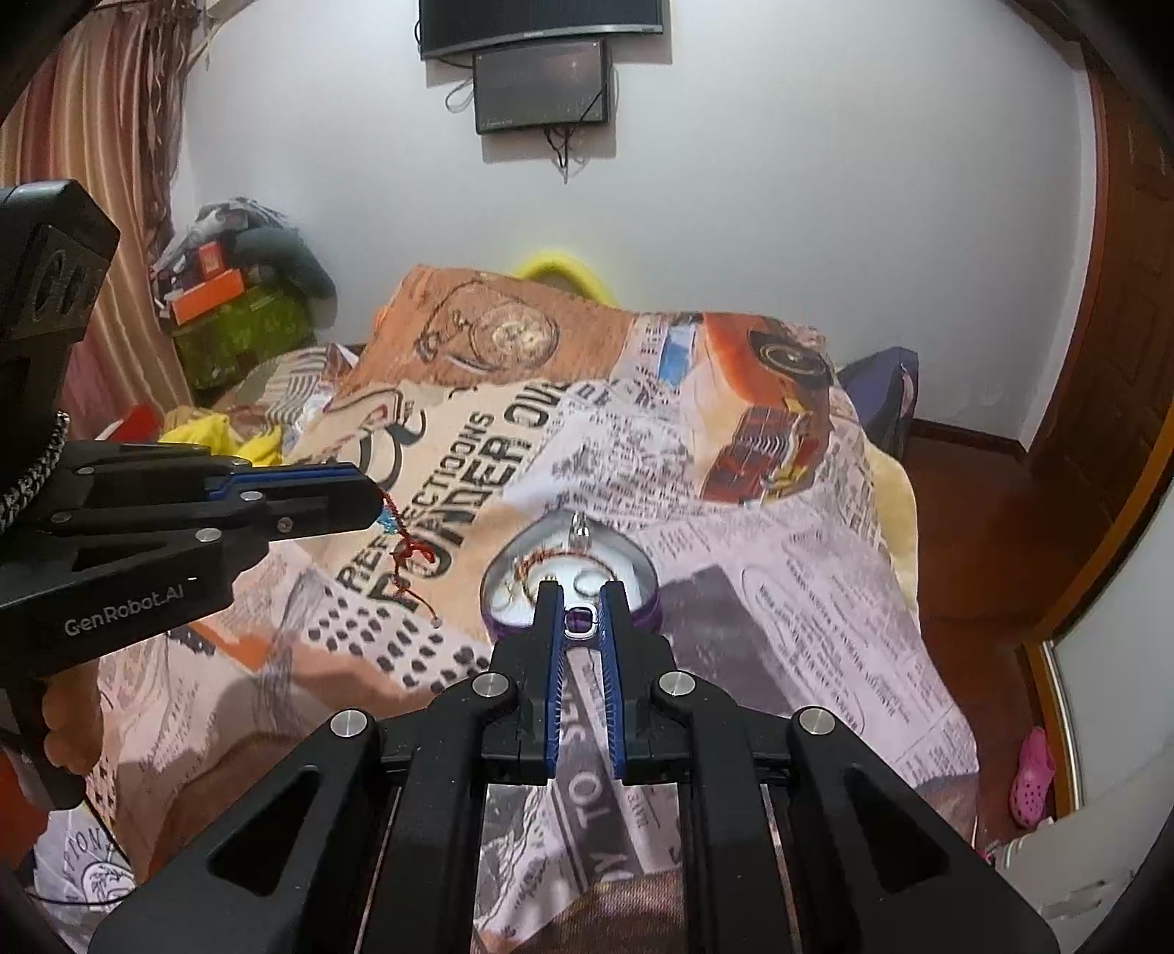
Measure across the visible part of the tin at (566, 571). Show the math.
Physical size ≈ 9.8 cm
Endpoints: (483, 576), (653, 567)
Size in the image = √((653 − 483)² + (576 − 567)²) = 170 px
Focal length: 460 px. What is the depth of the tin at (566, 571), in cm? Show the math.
Depth = focal length × physical size ÷ size in the image = 460 × 9.8 ÷ 170 = 26.5 cm
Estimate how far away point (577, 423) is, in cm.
40.5
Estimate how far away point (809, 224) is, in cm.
106.5
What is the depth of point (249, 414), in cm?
87.9
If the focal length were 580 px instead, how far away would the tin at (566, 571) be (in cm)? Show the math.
Depth = focal length × physical size ÷ size in the image = 580 × 9.8 ÷ 170 = 33.4 cm
